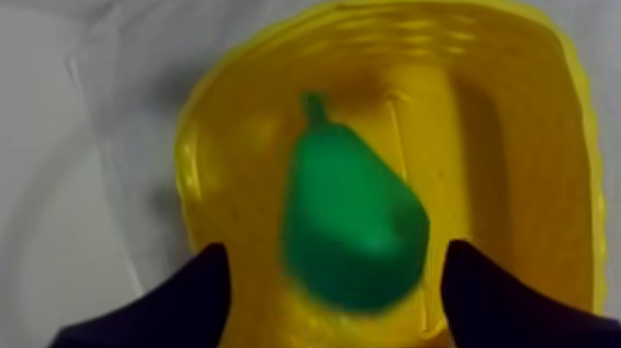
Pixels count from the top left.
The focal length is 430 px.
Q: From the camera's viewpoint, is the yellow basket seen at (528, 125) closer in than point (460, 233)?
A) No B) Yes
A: B
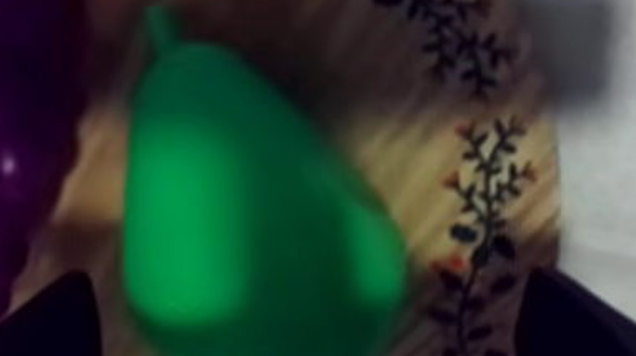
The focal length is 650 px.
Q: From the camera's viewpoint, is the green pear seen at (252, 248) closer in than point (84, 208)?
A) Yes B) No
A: A
